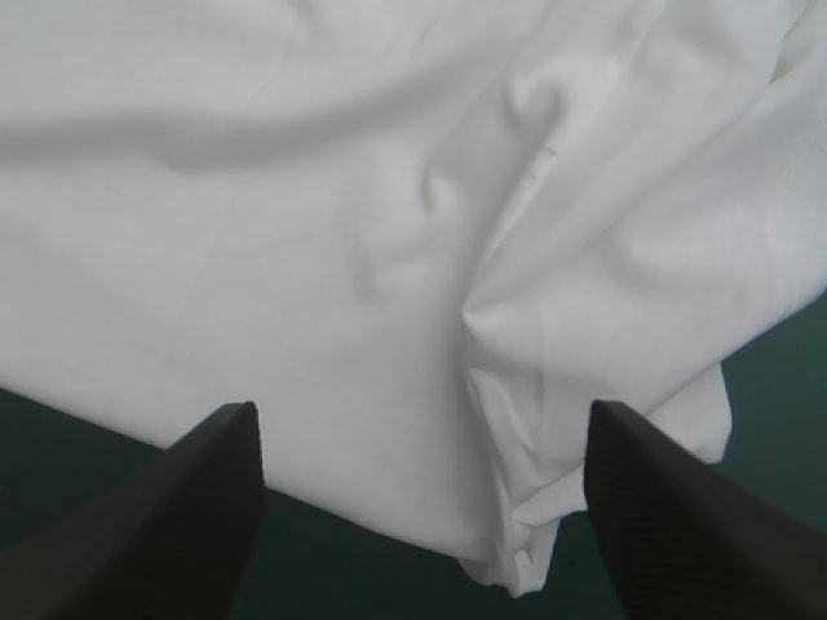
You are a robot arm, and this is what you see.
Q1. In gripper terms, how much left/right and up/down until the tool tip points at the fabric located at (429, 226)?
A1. 0.4 centimetres right and 1.5 centimetres up.

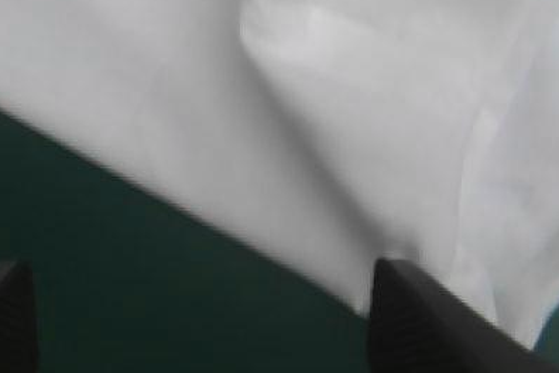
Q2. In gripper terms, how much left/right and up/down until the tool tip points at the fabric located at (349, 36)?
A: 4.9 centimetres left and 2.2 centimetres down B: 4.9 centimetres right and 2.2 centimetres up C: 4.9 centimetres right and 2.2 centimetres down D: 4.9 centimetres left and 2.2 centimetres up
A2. B: 4.9 centimetres right and 2.2 centimetres up

